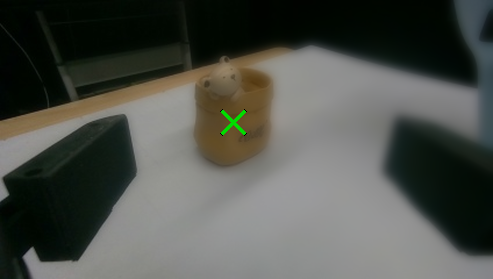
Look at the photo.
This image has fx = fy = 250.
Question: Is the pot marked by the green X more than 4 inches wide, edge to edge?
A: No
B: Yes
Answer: A: No

